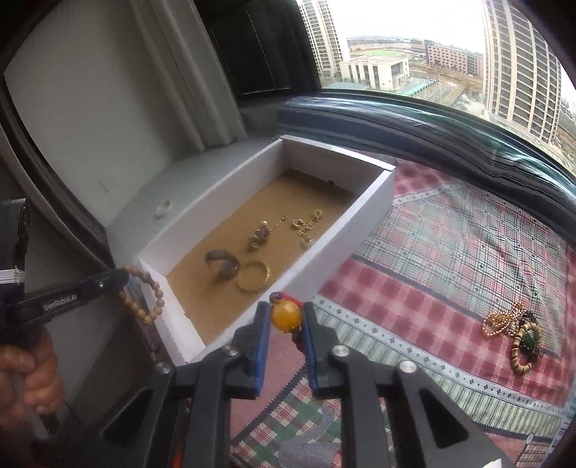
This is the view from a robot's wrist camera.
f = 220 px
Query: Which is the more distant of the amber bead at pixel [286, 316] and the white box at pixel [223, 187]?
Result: the white box
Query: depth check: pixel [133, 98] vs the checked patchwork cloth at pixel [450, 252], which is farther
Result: pixel [133, 98]
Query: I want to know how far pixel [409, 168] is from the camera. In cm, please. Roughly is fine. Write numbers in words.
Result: forty-six centimetres
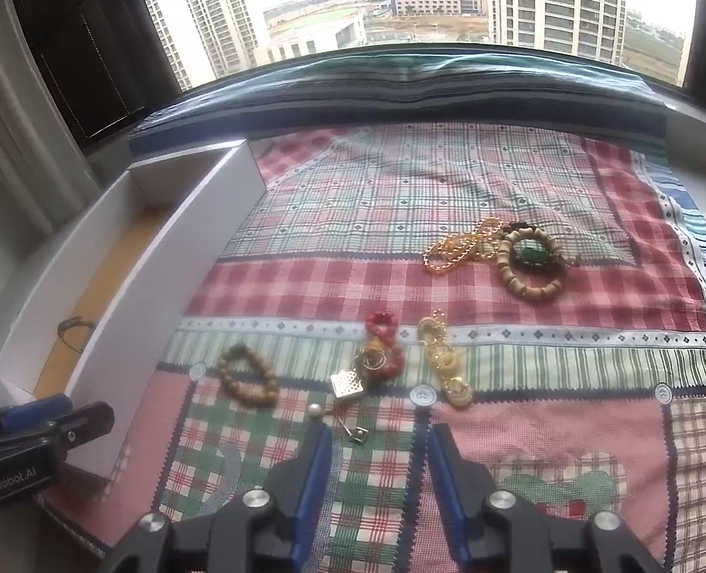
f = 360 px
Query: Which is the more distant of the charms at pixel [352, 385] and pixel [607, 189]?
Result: pixel [607, 189]
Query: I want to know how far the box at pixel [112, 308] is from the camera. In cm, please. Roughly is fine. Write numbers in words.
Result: thirty-one centimetres
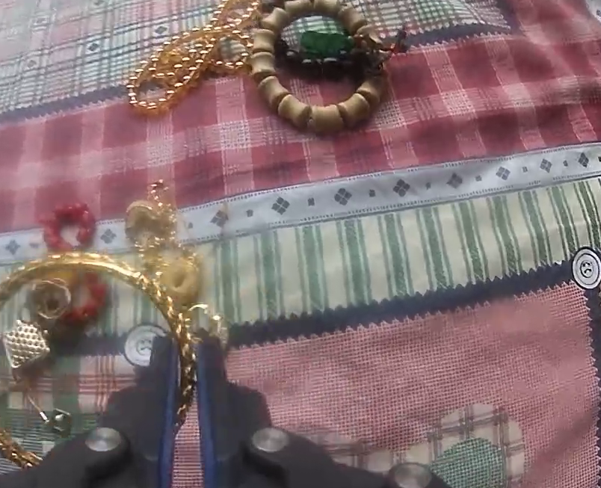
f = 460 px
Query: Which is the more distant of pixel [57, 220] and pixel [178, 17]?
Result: pixel [178, 17]
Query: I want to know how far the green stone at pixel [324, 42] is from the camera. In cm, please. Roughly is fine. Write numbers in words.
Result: twenty-seven centimetres
